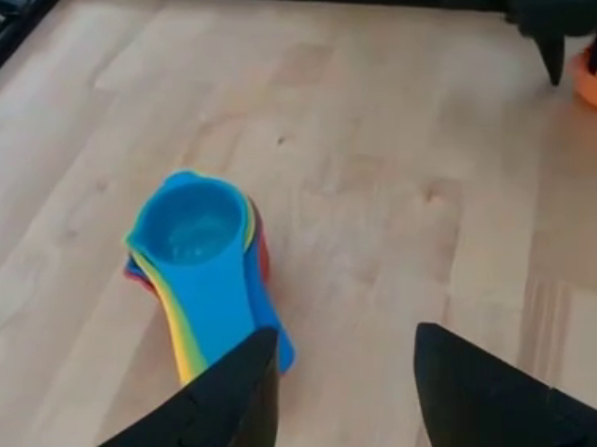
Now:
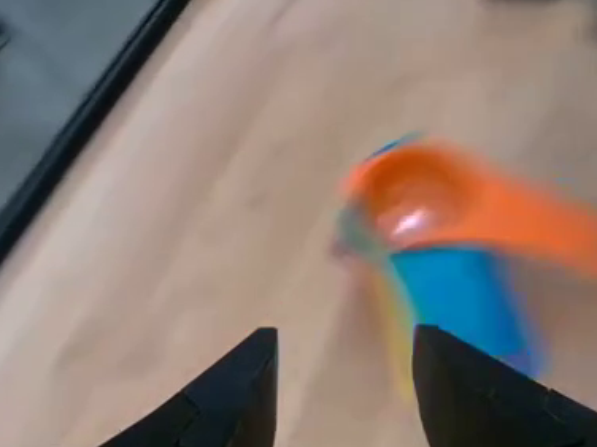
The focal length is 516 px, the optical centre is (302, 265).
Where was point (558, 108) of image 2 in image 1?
[334, 149]
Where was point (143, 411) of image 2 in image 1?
out of view
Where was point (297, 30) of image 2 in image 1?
[120, 79]
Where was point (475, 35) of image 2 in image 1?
[273, 88]
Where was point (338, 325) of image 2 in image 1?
[143, 343]
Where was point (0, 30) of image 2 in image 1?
out of view
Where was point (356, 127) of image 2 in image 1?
[168, 166]
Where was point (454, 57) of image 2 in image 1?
[255, 106]
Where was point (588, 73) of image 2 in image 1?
[358, 121]
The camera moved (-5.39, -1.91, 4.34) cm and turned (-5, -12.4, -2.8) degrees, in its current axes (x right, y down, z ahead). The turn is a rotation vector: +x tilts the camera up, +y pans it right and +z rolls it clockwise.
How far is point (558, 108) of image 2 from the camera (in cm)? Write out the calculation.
Same point in image 1: (334, 149)
Lens distortion: small
Without the rotation = (334, 149) rotated by (5, 12.4, 2.8) degrees = (459, 99)
Parallax in x = 459 - 558 = -99 px
Pixels from centre = 459 - 302 = 157 px
Depth = (focal length · move right - pixels from centre · move ahead) / parallax = (516 · (-5.39) - 157 · 4.34) / (-99) = (-2781.24 - 681.38) / (-99) = -3462.62 / (-99) = 35.0 cm
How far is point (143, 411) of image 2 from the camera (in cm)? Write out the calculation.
Same point in image 1: out of view, so can't triangulate
Estimated depth ≈ 33.1 cm
